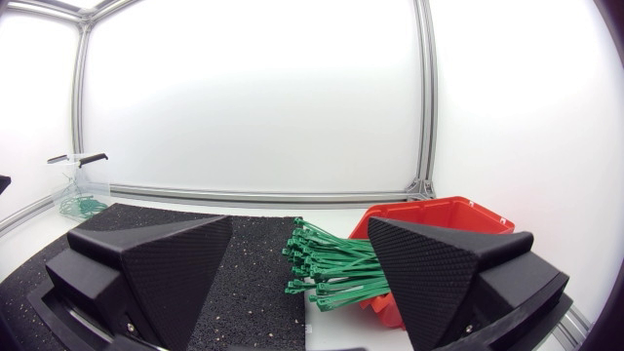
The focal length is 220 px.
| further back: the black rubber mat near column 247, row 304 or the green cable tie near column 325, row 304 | black rubber mat |
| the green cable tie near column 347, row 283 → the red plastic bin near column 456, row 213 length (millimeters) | 254 |
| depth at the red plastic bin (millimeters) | 321 |
